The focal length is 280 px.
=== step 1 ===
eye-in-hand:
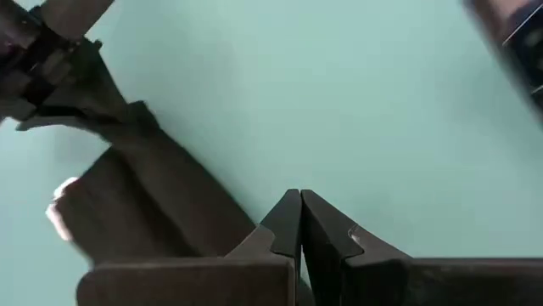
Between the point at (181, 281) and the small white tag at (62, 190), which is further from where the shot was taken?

I'd go with the small white tag at (62, 190).

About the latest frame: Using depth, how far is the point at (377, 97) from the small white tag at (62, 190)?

About 300 millimeters, straight-line.

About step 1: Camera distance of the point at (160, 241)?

Somewhere near 224 millimeters.

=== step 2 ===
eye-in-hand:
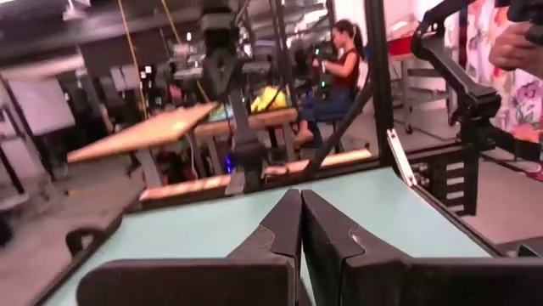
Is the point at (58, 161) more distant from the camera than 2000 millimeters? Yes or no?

Yes

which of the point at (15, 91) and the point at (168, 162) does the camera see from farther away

The point at (15, 91) is farther.

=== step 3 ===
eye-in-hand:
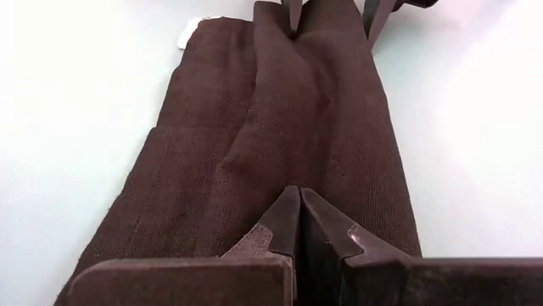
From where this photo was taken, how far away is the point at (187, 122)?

I'd say 149 millimeters.

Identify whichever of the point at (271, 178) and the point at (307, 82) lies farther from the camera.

The point at (307, 82) is further away.

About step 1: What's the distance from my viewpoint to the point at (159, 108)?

Somewhere near 270 millimeters.

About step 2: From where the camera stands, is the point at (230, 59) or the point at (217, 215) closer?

The point at (230, 59), by the look of it.

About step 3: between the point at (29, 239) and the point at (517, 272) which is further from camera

That would be the point at (29, 239).

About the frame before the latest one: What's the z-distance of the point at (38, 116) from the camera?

It's roughly 3041 millimeters from the lens.

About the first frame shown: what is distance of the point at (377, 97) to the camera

It's about 236 millimeters away.

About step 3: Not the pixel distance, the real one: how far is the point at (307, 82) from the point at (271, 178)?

60 millimeters or so.

